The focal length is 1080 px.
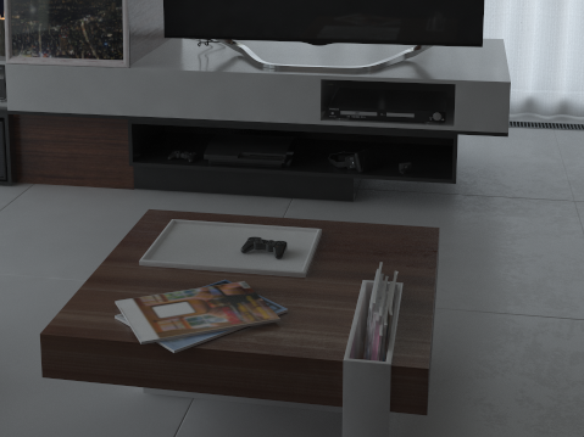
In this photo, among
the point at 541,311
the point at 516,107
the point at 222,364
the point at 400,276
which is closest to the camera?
the point at 222,364

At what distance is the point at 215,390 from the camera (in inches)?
88.4

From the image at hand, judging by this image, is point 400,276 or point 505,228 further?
point 505,228

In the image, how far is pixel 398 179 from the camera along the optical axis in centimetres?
402

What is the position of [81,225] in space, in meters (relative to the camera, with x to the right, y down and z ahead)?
(-0.76, 0.03, 3.87)

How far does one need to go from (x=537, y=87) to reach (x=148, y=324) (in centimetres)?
354

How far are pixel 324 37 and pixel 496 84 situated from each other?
0.68 m

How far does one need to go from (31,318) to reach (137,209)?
3.17 ft

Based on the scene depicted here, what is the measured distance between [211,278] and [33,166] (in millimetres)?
1966

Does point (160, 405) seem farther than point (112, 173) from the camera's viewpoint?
No

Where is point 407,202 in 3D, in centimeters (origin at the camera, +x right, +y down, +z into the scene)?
(44, -6, 414)

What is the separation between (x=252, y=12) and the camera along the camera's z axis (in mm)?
4097

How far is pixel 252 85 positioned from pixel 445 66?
0.74 metres

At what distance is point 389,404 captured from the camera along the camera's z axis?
2.19 meters

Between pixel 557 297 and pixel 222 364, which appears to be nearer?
pixel 222 364

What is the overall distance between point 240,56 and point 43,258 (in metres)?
1.21

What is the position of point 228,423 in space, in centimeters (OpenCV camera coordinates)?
(-15, 48, 262)

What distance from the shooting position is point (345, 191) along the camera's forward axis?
4.12 meters

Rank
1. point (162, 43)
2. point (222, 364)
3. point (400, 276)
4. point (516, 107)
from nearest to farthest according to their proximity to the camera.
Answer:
point (222, 364) < point (400, 276) < point (162, 43) < point (516, 107)

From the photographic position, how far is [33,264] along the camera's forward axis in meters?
3.52

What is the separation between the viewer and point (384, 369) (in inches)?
85.2

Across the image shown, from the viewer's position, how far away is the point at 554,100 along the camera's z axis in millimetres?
5339

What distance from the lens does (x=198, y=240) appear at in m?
2.78
